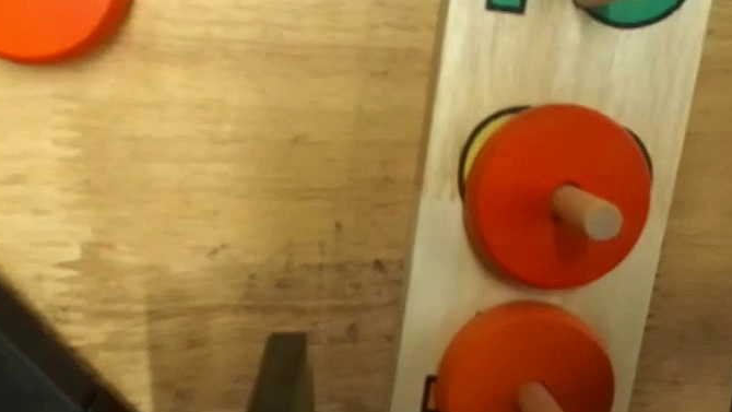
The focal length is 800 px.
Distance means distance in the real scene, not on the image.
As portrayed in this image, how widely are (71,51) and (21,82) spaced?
17mm

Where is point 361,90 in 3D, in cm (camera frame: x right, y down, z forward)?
(-0.1, -2.4, 17.2)

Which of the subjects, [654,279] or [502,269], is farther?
[654,279]

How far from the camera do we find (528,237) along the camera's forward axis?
15.6 cm

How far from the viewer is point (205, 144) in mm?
171

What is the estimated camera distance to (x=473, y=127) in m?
0.16

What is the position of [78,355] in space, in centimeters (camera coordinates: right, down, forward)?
(-6.3, 3.3, 17.6)

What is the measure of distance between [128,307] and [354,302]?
5.0 cm

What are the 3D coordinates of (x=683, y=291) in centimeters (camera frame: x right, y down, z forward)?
(7.4, 2.0, 18.6)

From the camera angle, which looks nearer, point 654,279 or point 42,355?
point 42,355

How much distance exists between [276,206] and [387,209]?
2.4cm

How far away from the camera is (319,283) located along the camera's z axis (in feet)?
0.58

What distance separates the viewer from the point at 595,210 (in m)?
0.14

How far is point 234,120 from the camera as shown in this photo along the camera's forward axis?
0.562 feet

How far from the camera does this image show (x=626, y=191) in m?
0.16

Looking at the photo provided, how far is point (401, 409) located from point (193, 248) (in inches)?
2.25

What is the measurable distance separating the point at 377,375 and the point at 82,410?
64mm

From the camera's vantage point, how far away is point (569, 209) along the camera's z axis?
14.6 centimetres

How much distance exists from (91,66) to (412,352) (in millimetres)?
89

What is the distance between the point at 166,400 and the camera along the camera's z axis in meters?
0.18

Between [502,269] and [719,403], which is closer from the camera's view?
[502,269]
